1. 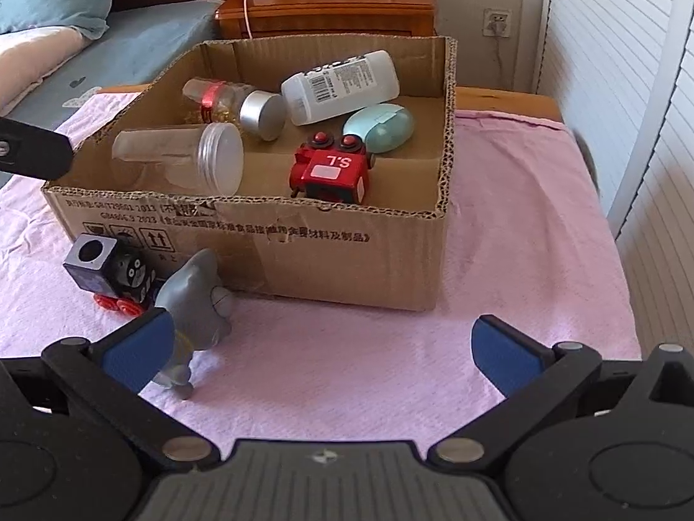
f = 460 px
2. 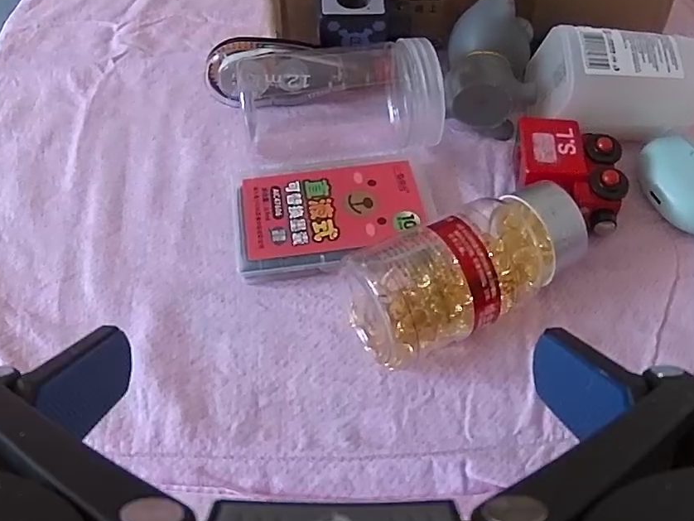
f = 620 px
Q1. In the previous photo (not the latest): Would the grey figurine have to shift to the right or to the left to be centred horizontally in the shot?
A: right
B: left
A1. A: right

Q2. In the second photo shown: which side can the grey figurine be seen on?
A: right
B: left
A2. A: right

